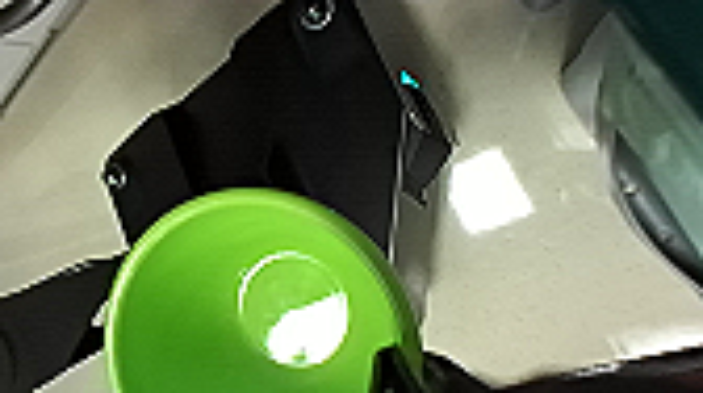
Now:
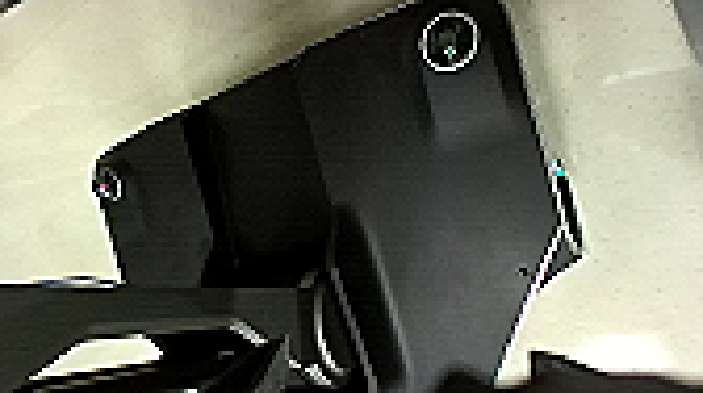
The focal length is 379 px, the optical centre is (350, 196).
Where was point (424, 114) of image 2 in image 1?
[312, 61]
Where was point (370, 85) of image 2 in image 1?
[276, 52]
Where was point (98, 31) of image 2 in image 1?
[105, 86]
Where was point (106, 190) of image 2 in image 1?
[113, 178]
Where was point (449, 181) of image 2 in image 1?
[335, 101]
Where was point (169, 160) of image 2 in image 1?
[157, 146]
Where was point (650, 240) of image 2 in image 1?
[536, 149]
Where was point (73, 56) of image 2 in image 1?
[87, 110]
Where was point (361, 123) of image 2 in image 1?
[276, 78]
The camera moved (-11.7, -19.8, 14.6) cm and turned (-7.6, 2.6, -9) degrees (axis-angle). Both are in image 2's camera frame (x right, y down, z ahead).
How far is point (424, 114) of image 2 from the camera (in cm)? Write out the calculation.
Match in image 1: (312, 61)
Lens distortion: small
Corrected for the turn = (312, 61) rotated by (7.6, -2.6, 9) degrees = (319, -6)
Disparity in y = -6 - 114 = -120 px
Pixels from centre = -6 - 196 = -202 px
Depth = (focal length * move down - pixels from centre * move ahead) / disparity = (379 * (-19.8) - (-202) * 14.6) / (-120) = (-7504.2 - (-2949.2)) / (-120) = -4555 / (-120) = 38.0 cm
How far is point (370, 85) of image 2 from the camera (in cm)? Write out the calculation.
Match in image 1: (276, 52)
Lens distortion: small
Corrected for the turn = (276, 52) rotated by (7.6, -2.6, 9) degrees = (282, -23)
Disparity in y = -23 - 85 = -108 px
Pixels from centre = -23 - 196 = -219 px
Depth = (focal length * move down - pixels from centre * move ahead) / disparity = (379 * (-19.8) - (-219) * 14.6) / (-108) = (-7504.2 - (-3197.4)) / (-108) = -4306.8 / (-108) = 39.9 cm
